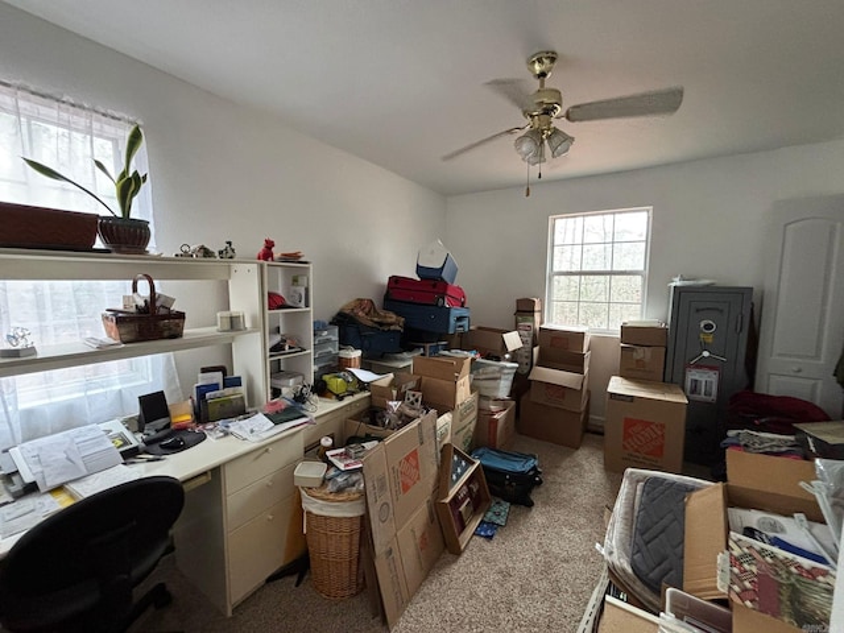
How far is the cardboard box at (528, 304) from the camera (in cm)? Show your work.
Edge pixels: (515, 305), (541, 305)
Actual size ≈ 27.5 cm
Apparent size = 541 − 515 = 26 px
Focal length ≈ 340 px
Depth = focal length × actual size ÷ apparent size = 340 × 27.5 ÷ 26 = 359.6 cm
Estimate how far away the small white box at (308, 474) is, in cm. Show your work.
Edge pixels: (293, 473), (326, 473)
Actual size ≈ 16.1 cm
Apparent size = 326 − 293 = 33 px
Depth = focal length × actual size ÷ apparent size = 340 × 16.1 ÷ 33 = 165.9 cm
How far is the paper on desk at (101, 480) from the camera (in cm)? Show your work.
Edge pixels: (70, 494), (135, 469)
Actual size ≈ 25.8 cm
Apparent size = √((135 − 70)² + (494 − 469)²) = 70 px
Depth = focal length × actual size ÷ apparent size = 340 × 25.8 ÷ 70 = 125.3 cm
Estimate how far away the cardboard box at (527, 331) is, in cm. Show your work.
Edge pixels: (525, 312), (525, 347)
Actual size ≈ 36.7 cm
Apparent size = 347 − 312 = 35 px
Depth = focal length × actual size ÷ apparent size = 340 × 36.7 ÷ 35 = 356.5 cm
